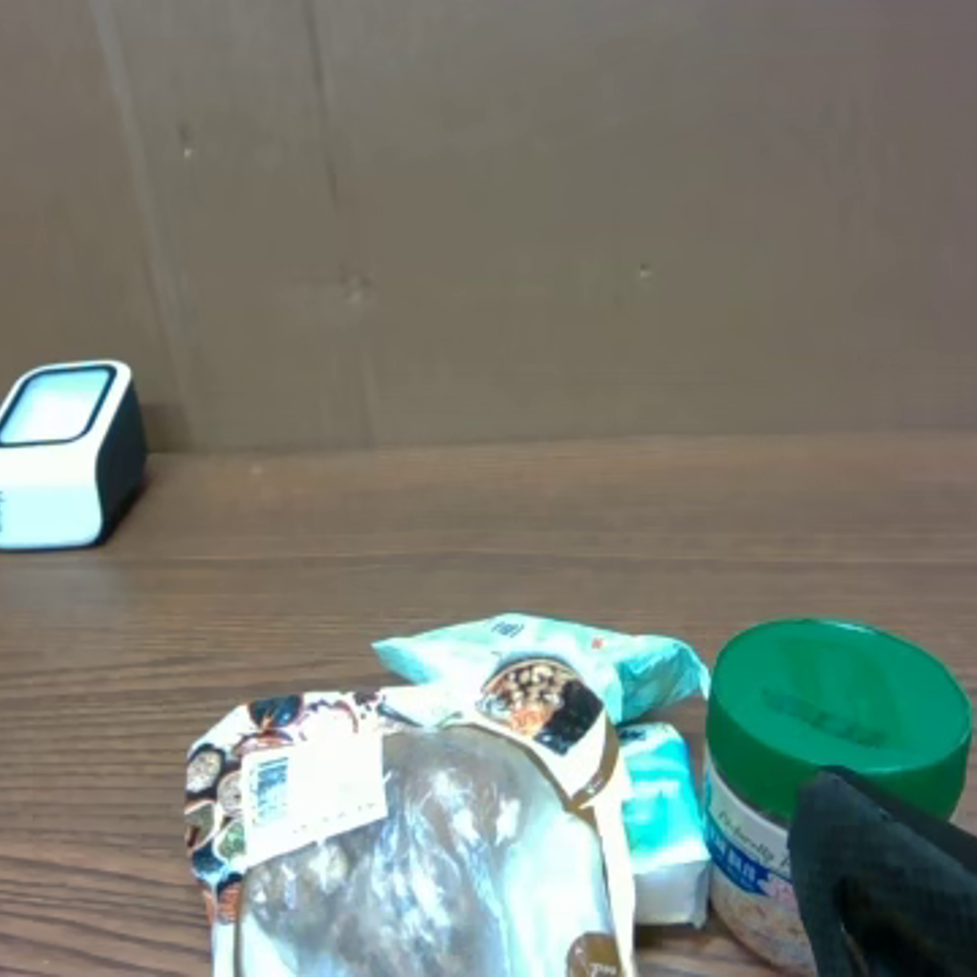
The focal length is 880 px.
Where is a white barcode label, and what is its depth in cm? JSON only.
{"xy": [310, 782], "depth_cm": 27.8}
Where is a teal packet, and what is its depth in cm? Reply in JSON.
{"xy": [641, 668], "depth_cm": 31.3}
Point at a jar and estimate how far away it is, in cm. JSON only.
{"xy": [834, 696], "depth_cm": 24.2}
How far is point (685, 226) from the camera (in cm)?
54.5
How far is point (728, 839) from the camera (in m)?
0.25
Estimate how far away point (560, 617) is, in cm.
43.5
